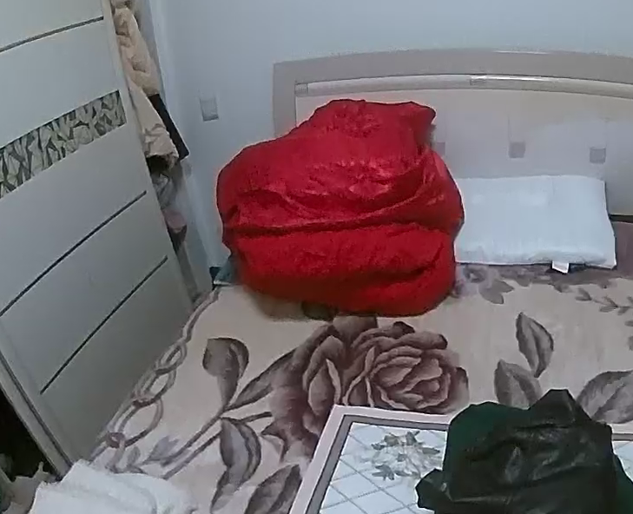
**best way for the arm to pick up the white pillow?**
Pinch it firmly by an edge or corner and lift slowly, since it's soft and will sag.

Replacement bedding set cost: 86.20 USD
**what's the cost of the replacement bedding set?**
The replacement bedding set costs 86.20 USD.

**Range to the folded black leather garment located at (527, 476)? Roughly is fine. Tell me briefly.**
Around 70 centimeters.

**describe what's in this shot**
A bedroom with a flower-patterned bed holding a bundled red quilt, a white pillow, a patterned tabletop and a dark shiny garment, next to a pale wardrobe with clothes poking out.

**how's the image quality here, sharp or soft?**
It's a bit soft and grainy, with fairly dim indoor lighting.

